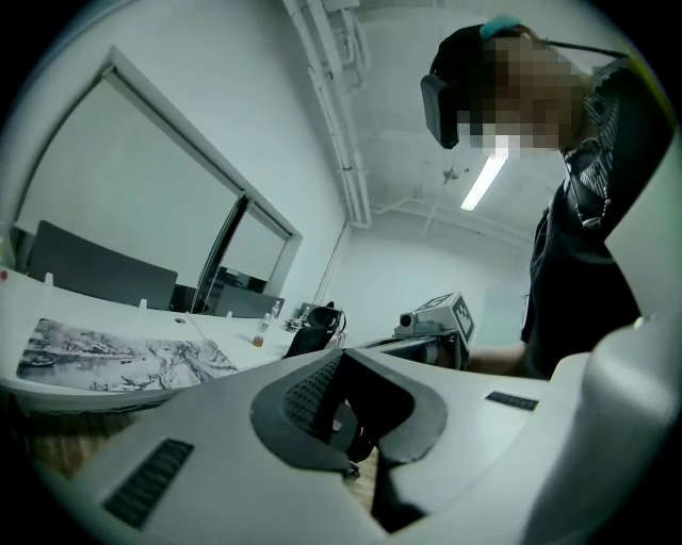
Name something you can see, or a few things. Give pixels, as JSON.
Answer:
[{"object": "white desk", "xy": [43, 309]}, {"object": "desk mat", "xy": [117, 362]}]

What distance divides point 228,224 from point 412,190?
9.641 feet

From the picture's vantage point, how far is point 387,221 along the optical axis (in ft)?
10.238

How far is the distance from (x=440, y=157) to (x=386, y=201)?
135.3cm

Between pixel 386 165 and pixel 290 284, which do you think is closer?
pixel 290 284

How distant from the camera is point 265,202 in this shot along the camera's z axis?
1.262 meters

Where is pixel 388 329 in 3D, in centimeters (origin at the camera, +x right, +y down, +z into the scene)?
(80.9, 99.1, 262.3)

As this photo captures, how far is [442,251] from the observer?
277.0cm

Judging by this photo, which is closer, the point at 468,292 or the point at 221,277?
the point at 221,277

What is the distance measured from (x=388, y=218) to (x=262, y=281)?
2.614 metres

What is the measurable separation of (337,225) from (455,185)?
2159 mm

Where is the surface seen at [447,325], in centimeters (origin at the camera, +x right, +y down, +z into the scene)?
(13.6, 6.9, 18.1)

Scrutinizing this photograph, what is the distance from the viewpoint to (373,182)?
2813mm

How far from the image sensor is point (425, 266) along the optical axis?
2.766m

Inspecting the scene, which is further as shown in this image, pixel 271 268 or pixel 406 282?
pixel 406 282

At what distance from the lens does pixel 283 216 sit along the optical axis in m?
1.469

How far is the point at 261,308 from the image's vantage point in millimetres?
1419

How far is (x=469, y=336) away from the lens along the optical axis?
7.10 inches
